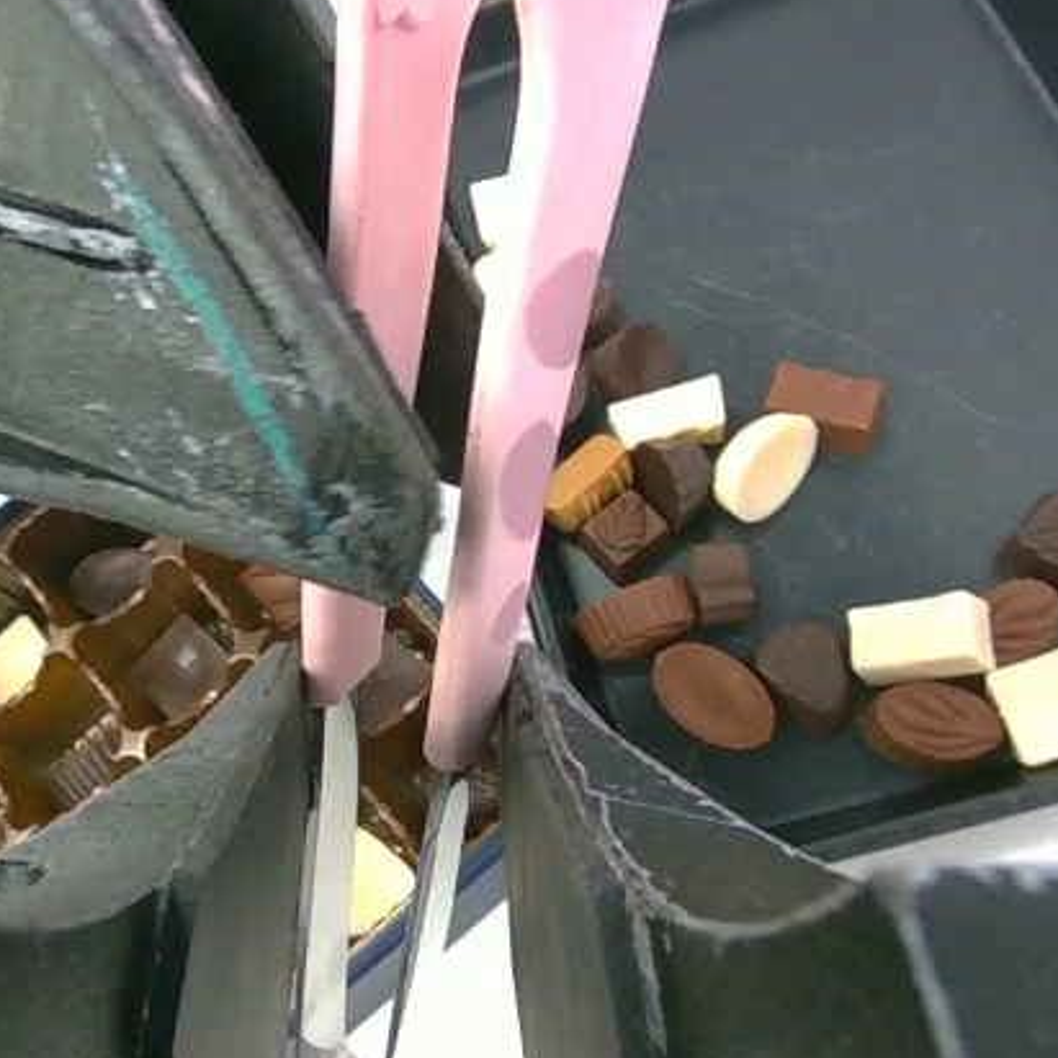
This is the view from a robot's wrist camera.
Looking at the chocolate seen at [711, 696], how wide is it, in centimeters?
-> 2.4 centimeters
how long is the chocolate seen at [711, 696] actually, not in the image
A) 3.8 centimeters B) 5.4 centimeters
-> A
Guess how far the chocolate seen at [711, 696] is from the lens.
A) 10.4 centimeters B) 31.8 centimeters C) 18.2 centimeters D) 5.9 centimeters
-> B
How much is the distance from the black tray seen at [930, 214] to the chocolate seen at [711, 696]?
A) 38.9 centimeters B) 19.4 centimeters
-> B
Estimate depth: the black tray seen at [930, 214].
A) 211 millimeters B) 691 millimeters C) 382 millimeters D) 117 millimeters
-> C
